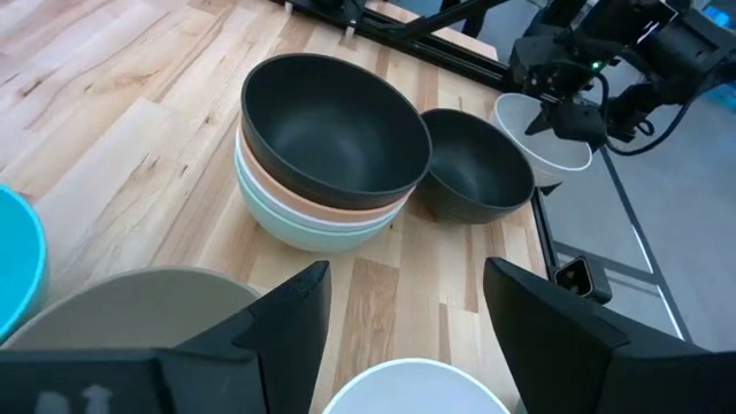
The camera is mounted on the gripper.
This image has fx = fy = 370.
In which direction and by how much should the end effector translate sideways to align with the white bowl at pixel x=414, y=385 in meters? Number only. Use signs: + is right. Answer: 0.018
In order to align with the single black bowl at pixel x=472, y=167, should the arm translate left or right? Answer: right
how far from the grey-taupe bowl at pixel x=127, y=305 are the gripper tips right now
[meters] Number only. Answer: 0.194
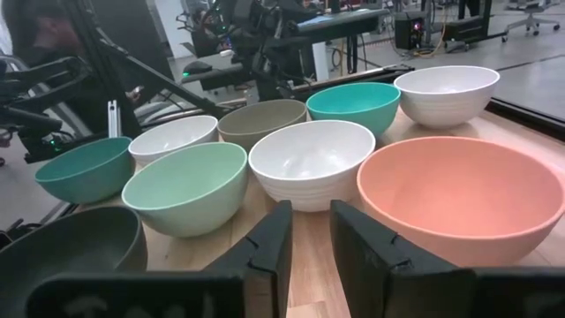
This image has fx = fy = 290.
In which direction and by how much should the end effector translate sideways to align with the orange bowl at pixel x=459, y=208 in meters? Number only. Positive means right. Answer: 0.176
